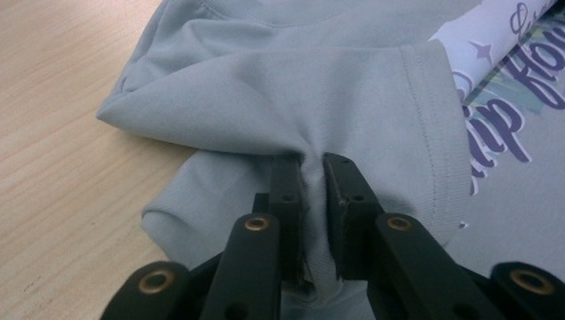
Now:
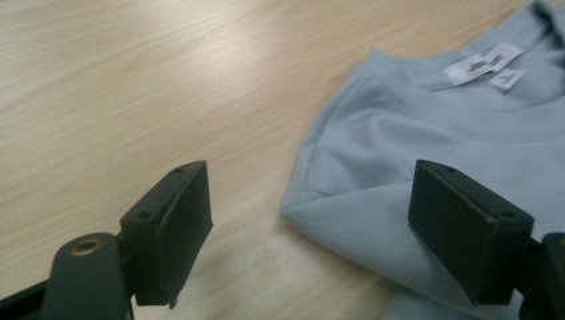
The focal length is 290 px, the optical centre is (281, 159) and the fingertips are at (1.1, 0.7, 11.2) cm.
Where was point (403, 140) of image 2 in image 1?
[222, 37]
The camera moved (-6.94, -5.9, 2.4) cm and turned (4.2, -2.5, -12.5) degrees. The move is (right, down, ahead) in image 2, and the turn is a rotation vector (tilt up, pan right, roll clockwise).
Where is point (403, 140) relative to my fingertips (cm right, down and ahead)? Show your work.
In image 1: (222, 37)
Lens distortion: small
Corrected for the turn = (222, 37) rotated by (-4.2, 2.5, 12.5) degrees = (261, 54)
Shift in x = 261 - 403 = -142 px
Pixels from centre = 261 - 281 = -20 px
Depth = (focal length · move right - pixels from centre · move ahead) / shift = (290 · (-6.94) - (-20) · 2.4) / (-142) = (-2012.6 - (-48)) / (-142) = -1964.6 / (-142) = 13.8 cm
Right of the camera = (x - centre x) · depth / focal length = (403 - 281) · 13.8 / 290 = 5.8 cm
Down from the camera = (y - centre y) · depth / focal length = (140 - 159) · 13.8 / 290 = -0.9 cm
Offset = (right, down, depth) - fingertips = (5.8, -0.9, 13.8) - (1.1, 0.7, 11.2) = (4.7, -1.6, 2.6) cm
Would closing now pinch that exact spot? no
